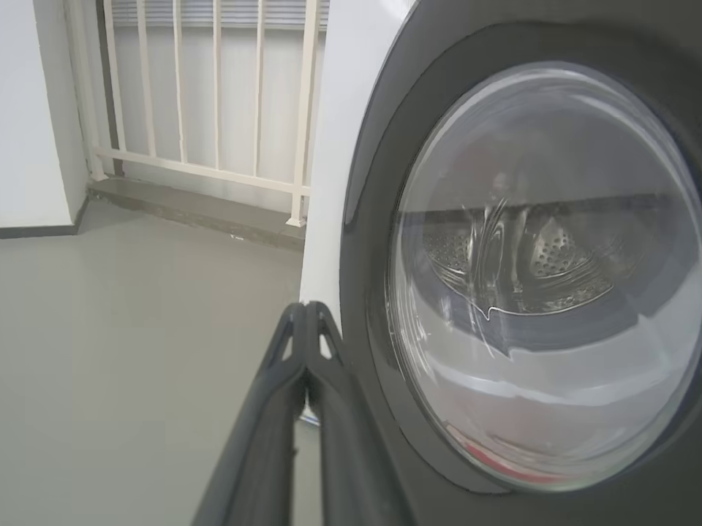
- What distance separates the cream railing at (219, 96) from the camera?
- around 119.8 cm
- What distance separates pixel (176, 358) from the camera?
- around 73.4 cm
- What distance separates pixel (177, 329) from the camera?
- around 80.9 cm
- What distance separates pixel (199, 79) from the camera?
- around 119.3 cm
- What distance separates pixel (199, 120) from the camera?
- around 125.5 cm
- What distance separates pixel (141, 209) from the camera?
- around 129.4 cm
